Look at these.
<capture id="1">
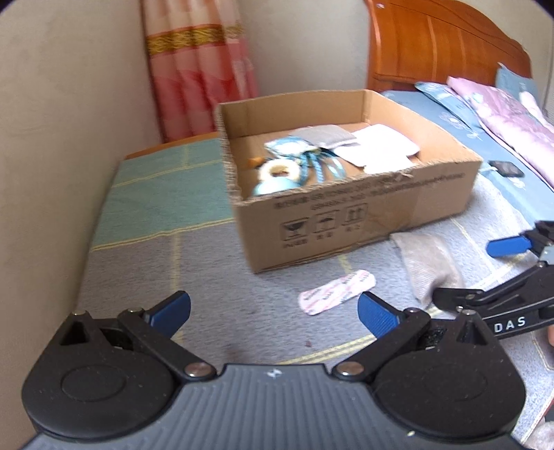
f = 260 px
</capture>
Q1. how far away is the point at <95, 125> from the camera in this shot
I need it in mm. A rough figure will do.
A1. 299

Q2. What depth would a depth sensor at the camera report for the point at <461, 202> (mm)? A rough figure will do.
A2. 227

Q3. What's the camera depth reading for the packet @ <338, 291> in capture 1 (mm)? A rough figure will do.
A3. 197

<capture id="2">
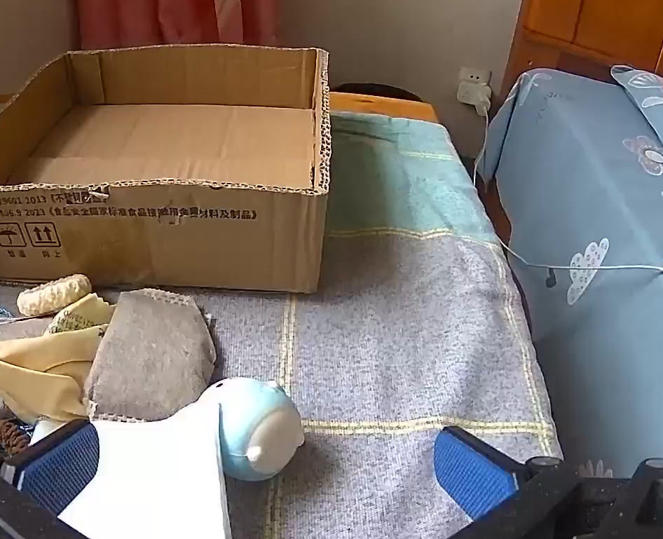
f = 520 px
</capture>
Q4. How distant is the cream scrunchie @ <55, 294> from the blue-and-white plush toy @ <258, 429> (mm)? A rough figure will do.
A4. 146

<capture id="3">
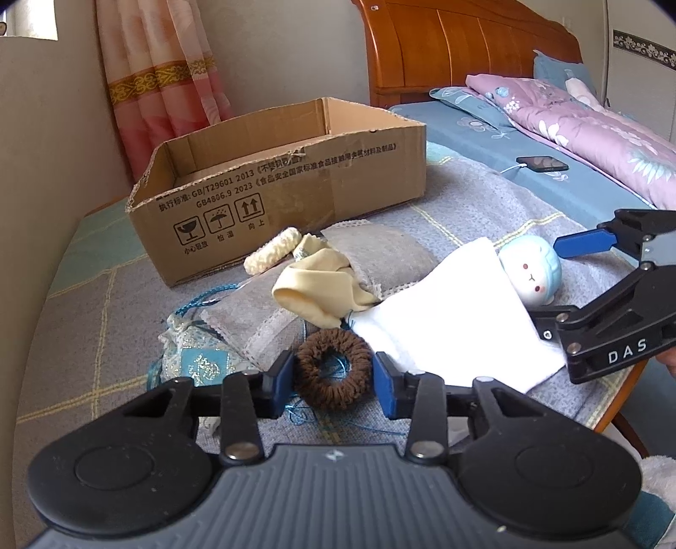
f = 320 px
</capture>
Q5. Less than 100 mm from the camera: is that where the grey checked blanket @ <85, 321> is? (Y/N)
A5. N

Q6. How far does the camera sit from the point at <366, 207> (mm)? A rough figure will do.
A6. 268

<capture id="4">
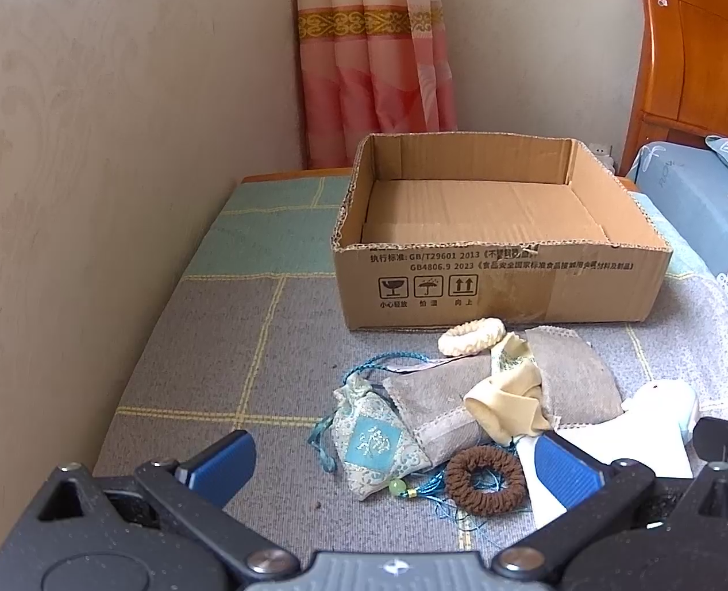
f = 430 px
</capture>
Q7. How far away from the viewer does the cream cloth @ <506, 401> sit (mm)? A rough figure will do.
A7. 217

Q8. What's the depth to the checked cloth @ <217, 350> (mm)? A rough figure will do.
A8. 328

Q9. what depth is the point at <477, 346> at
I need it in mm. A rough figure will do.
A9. 277

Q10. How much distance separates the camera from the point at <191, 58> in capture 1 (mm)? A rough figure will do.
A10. 599

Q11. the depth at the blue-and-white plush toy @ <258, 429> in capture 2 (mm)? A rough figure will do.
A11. 207

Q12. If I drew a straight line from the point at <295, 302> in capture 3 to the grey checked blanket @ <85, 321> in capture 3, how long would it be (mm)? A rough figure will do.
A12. 211

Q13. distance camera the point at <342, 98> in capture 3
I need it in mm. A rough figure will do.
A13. 1198

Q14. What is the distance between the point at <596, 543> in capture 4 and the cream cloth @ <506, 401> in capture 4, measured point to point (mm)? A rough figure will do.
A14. 169

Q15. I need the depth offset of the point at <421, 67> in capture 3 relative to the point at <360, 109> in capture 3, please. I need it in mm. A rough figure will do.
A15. 696

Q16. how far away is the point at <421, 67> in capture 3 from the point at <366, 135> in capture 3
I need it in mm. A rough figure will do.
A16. 1156

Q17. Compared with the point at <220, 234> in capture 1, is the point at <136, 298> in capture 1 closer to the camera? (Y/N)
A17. Y

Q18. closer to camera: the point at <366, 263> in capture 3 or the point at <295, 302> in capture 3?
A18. point at <295, 302> in capture 3

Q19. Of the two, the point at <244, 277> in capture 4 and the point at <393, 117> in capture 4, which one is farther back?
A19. point at <393, 117> in capture 4

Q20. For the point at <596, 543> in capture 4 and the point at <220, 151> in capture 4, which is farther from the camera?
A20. point at <220, 151> in capture 4

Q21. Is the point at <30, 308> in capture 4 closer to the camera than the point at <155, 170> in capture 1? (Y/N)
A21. Y

